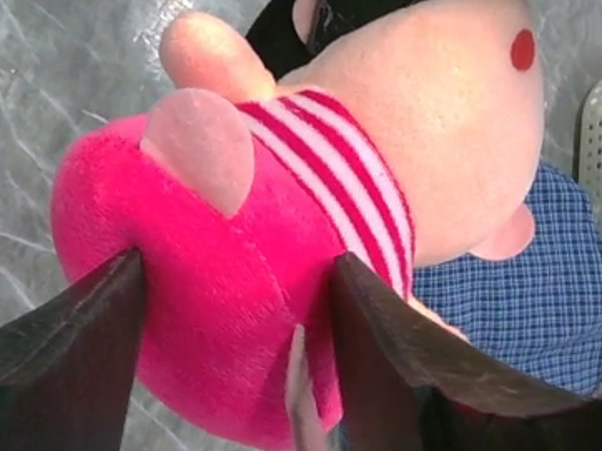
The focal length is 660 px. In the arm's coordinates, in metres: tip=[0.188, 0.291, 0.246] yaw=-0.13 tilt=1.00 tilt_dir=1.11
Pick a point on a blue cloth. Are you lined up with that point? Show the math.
Blue cloth: at (539, 308)
Where the gripper would land, going straight down: (235, 265)
Offset right in the picture ~ 0.307 m
Offset up in the picture ~ -0.052 m
Picture right, in the arm's axes = (cos(yaw), sin(yaw)) = (cos(-0.13), sin(-0.13)) = (0.992, -0.130)
Picture up, in the arm's axes = (-sin(yaw), cos(yaw)) = (0.130, 0.992)
Move = offset right * picture right + offset up * picture up = 0.307 * (0.992, -0.130) + (-0.052) * (0.130, 0.992) = (0.298, -0.091) m
Target = tip + move = (0.188, 0.291) + (0.298, -0.091) = (0.486, 0.200) m
Length of the move = sqrt(0.298**2 + (-0.091)**2) = 0.312 m
Lined up (within 0.02 m)? 0.312 >= 0.02, so no
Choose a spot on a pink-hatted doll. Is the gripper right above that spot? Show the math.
Pink-hatted doll: at (391, 153)
Where the gripper would land, going straight down: (235, 265)
Offset right in the picture ~ 0.044 m
Offset up in the picture ~ 0.027 m
Picture right, in the arm's axes = (cos(yaw), sin(yaw)) = (cos(-0.13), sin(-0.13)) = (0.992, -0.130)
Picture up, in the arm's axes = (-sin(yaw), cos(yaw)) = (0.130, 0.992)
Move = offset right * picture right + offset up * picture up = 0.044 * (0.992, -0.130) + 0.027 * (0.130, 0.992) = (0.047, 0.021) m
Target = tip + move = (0.188, 0.291) + (0.047, 0.021) = (0.235, 0.312) m
Length of the move = sqrt(0.047**2 + 0.021**2) = 0.051 m
Lined up (within 0.02 m)? 0.051 >= 0.02, so no
